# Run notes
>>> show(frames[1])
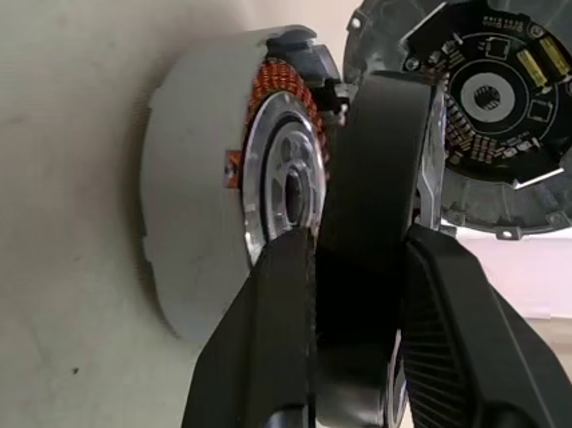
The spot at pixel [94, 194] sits 4.7in from the camera.
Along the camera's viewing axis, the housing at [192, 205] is 5.0in out.
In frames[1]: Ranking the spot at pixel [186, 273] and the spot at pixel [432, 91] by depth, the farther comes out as the spot at pixel [186, 273].
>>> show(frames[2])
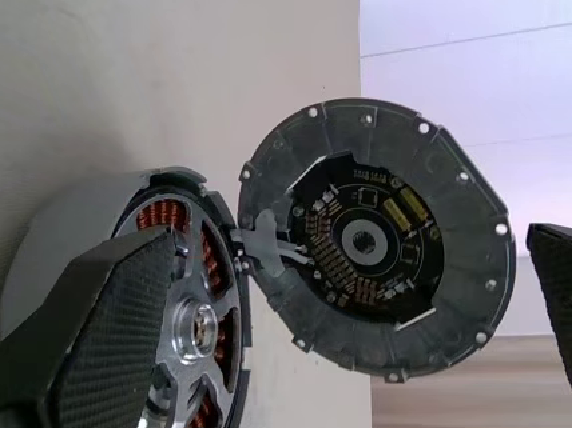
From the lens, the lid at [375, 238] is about 5.6in away.
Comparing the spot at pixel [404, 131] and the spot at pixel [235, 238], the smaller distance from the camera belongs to the spot at pixel [404, 131].
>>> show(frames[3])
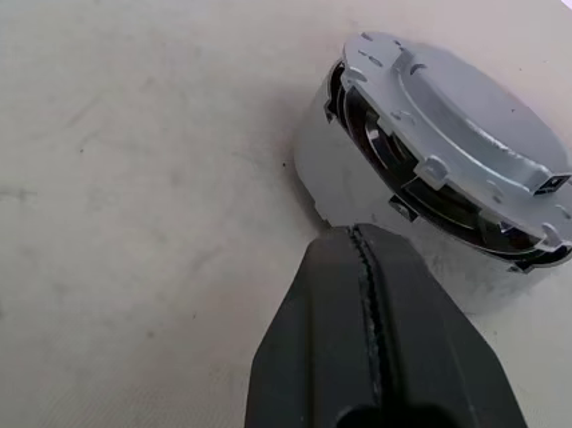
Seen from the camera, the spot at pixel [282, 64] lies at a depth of 8.4in.
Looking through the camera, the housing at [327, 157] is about 6.0in away.
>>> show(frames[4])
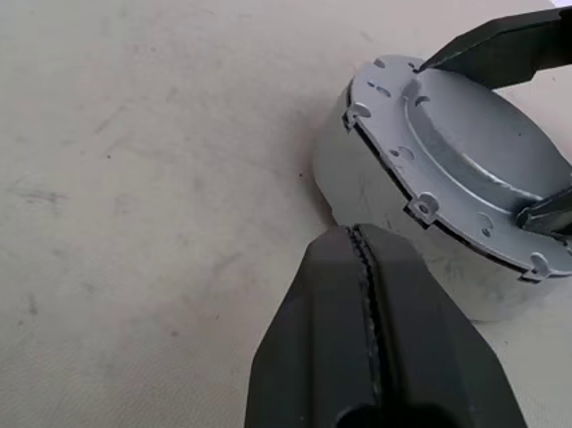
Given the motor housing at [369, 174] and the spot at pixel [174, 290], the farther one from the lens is the motor housing at [369, 174].
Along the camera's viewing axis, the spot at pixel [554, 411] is 6.3in out.
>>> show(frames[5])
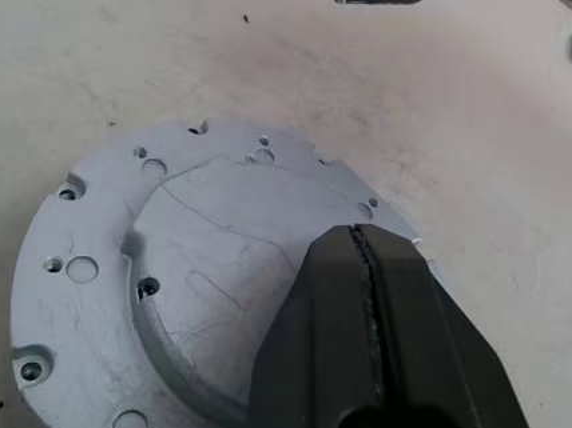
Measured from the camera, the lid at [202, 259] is 4.0in away.
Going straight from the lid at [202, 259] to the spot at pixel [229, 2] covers 6.4in.
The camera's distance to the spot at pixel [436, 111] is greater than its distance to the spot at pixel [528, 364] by 2.9in.
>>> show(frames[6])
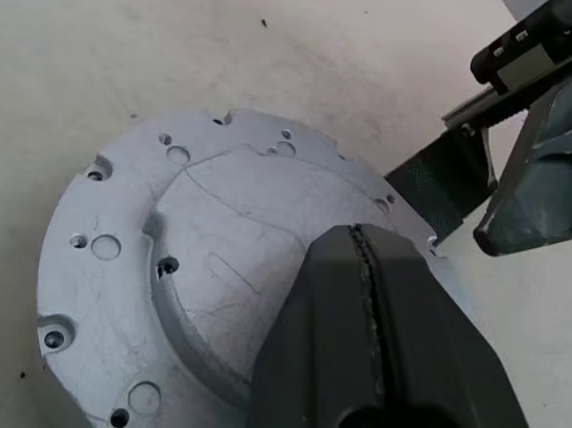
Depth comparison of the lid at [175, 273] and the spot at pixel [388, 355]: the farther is the lid at [175, 273].
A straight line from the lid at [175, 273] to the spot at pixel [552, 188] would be 2.8in long.
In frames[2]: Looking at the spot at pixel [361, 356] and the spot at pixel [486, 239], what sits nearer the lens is the spot at pixel [486, 239].
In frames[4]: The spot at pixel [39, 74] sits 6.2in from the camera.
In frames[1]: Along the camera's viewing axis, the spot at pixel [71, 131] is 4.5in out.
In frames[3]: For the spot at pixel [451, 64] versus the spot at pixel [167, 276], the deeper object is the spot at pixel [451, 64].
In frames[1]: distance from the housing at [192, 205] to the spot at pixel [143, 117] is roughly 1.2in
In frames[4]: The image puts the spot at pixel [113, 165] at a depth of 5.8in.
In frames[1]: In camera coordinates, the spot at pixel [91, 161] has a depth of 4.7in.
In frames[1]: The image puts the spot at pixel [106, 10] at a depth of 4.9in.
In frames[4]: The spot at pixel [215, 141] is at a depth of 6.8in.
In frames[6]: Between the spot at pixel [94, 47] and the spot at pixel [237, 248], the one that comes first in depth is the spot at pixel [237, 248].
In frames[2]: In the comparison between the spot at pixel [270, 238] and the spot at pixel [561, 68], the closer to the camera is the spot at pixel [270, 238].
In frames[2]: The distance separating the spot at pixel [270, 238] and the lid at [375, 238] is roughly 1.3in.
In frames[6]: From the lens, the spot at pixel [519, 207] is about 3.6in away.
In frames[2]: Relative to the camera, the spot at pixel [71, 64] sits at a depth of 6.1in.
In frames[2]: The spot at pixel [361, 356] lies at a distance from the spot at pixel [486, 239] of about 1.9in.
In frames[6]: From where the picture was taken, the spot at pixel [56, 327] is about 3.5in away.
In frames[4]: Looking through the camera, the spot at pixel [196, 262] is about 5.5in away.
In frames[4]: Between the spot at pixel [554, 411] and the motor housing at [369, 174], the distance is 3.6in.
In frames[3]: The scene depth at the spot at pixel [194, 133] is 6.5in.
